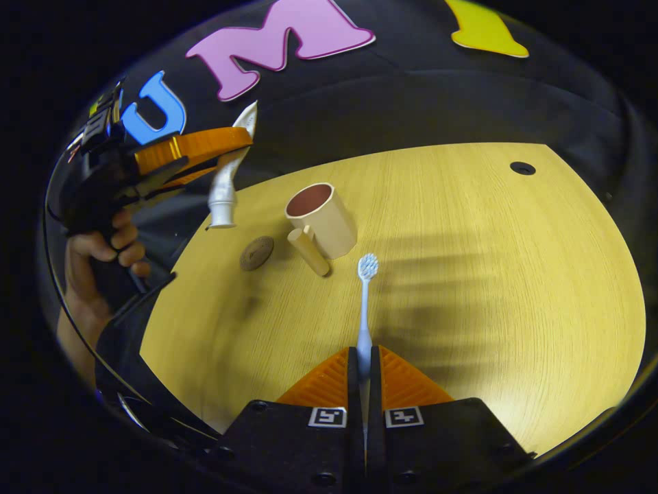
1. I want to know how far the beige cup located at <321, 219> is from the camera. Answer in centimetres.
Roughly 29.1 centimetres.
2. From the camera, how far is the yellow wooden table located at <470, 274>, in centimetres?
Roughly 22.9 centimetres.
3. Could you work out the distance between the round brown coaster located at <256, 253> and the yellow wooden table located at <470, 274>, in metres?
Roughly 0.396 metres.
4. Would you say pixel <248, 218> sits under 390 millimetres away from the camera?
No.
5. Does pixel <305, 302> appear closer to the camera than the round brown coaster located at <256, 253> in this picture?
Yes.
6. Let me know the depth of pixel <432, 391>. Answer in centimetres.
Roughly 7.2 centimetres.
